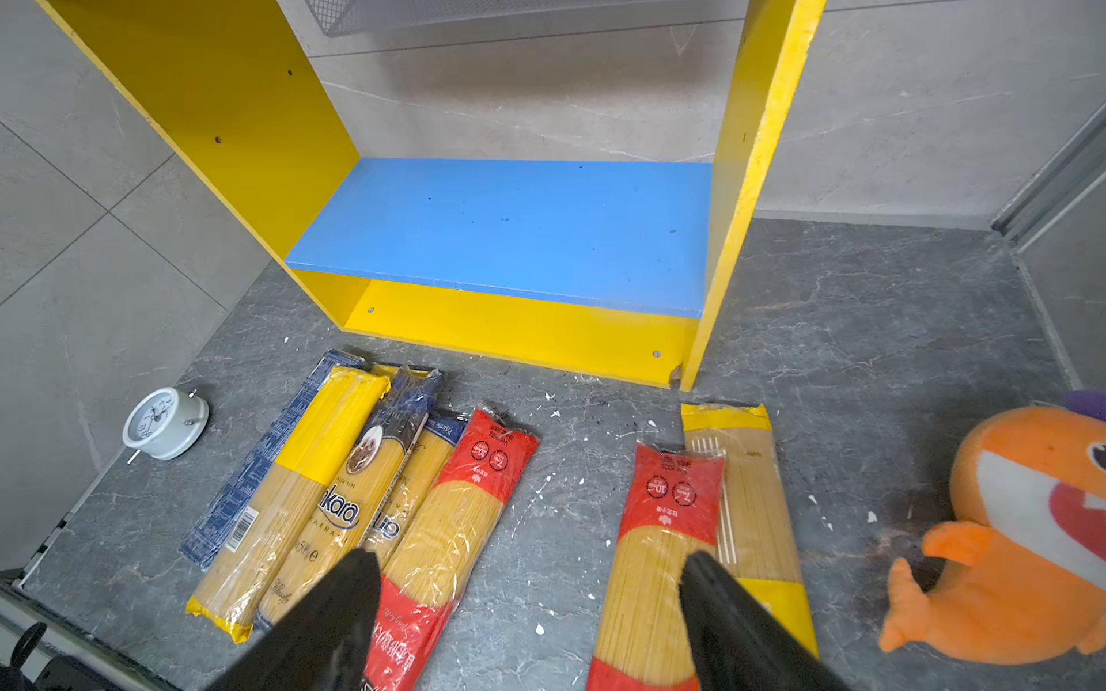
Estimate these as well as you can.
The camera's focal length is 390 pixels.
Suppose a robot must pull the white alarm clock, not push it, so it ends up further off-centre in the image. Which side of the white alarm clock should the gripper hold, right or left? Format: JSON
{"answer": "left"}
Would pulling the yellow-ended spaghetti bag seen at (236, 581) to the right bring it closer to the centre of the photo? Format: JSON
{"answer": "yes"}
